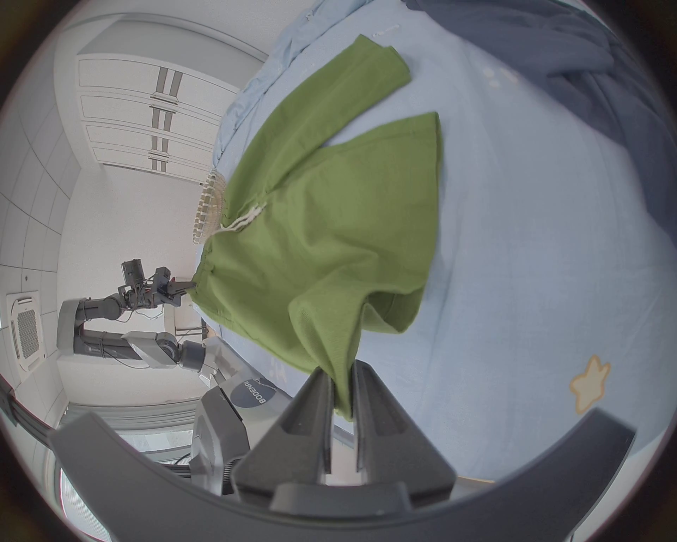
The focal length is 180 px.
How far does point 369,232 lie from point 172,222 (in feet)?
10.307

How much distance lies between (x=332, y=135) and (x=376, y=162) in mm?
97

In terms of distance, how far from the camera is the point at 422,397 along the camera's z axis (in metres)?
0.114

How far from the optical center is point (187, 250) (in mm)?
2556

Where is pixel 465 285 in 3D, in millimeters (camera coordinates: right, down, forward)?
(83, 9, 104)

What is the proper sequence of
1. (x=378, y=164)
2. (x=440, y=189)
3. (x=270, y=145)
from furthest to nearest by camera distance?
1. (x=270, y=145)
2. (x=378, y=164)
3. (x=440, y=189)

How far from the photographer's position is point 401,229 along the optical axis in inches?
5.12

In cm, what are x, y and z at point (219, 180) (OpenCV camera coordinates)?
(-37.8, -29.1, 48.5)

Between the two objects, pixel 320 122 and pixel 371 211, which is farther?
pixel 320 122

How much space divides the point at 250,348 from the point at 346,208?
1.012ft

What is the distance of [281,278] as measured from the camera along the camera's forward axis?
225 mm

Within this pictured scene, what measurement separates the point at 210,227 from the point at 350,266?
562 millimetres

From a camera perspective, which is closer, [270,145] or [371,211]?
[371,211]

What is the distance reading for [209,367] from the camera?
1.322 ft

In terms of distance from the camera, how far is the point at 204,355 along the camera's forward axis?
0.422 metres

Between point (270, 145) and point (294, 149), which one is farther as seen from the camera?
point (270, 145)

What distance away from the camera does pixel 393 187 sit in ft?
0.437

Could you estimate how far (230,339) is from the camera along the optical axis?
0.400m

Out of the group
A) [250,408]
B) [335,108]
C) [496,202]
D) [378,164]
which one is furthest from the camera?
[250,408]

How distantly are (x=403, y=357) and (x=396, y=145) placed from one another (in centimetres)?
17.1

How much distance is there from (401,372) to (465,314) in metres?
0.066

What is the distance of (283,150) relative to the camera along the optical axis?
0.734 feet

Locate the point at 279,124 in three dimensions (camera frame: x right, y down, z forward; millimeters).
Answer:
(-106, -264, 266)
